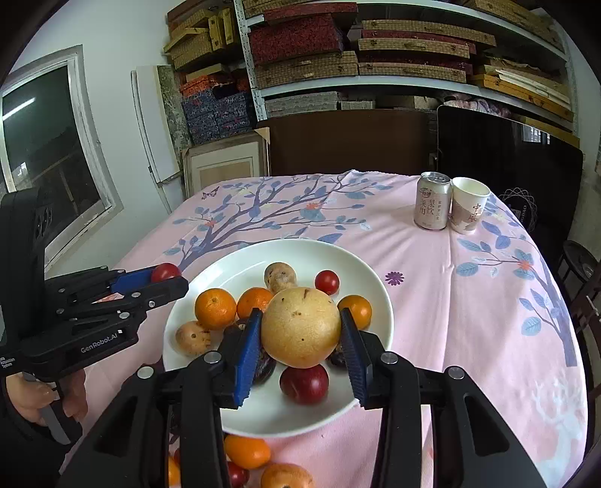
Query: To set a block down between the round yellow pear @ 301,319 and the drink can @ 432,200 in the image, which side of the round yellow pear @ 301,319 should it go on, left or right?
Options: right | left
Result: right
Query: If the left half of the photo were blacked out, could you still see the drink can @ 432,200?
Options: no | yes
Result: yes
